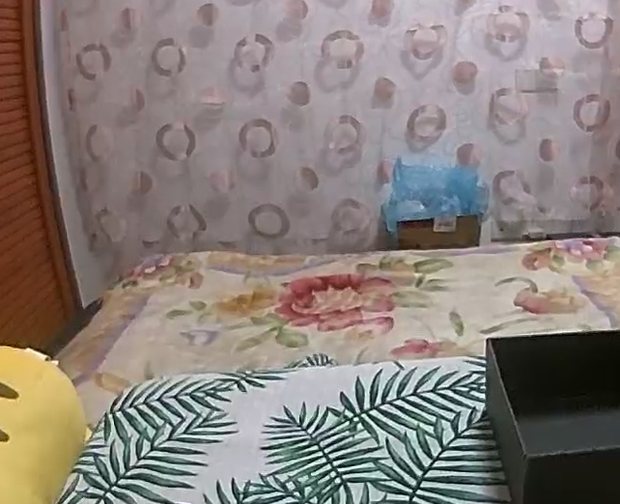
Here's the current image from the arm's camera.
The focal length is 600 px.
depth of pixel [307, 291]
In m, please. 1.400 m
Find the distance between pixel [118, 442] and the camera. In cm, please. 41.6 cm
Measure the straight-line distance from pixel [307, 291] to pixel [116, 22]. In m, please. 1.445 m
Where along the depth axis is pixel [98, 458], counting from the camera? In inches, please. 15.7 in
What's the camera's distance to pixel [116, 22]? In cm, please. 211.7 cm
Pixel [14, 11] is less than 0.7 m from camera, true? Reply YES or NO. NO
